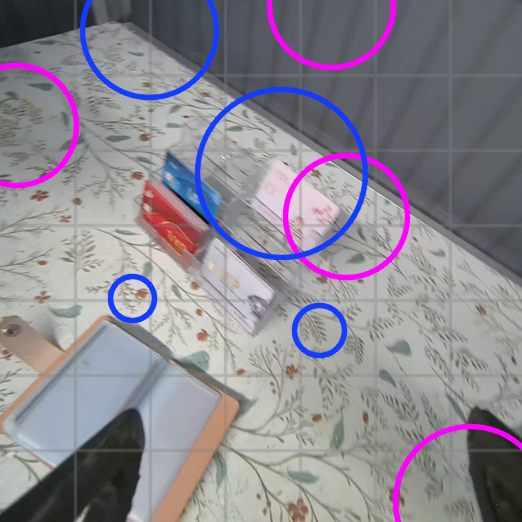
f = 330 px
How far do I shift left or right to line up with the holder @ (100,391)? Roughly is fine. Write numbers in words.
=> Seventeen centimetres left.
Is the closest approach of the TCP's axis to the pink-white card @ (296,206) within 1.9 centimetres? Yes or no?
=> No.
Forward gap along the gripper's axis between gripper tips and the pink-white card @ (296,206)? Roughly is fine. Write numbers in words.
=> Twenty-five centimetres.
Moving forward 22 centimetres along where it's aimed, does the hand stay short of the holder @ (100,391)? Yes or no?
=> No.
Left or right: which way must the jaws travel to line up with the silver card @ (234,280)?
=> Left.
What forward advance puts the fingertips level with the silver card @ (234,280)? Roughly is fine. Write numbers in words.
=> Twenty-three centimetres.
